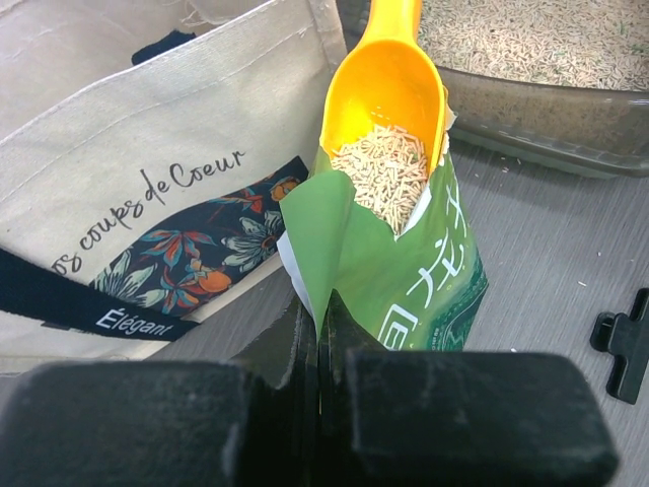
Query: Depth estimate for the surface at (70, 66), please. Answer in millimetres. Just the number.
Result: 333
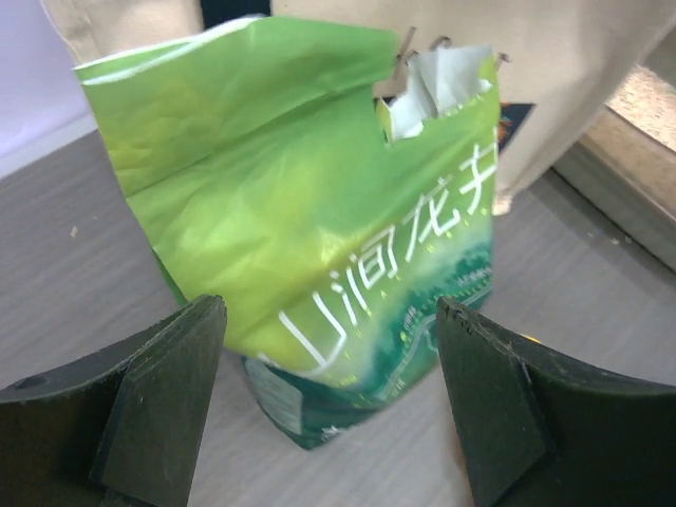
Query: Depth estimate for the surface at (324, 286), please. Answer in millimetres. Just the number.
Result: 200
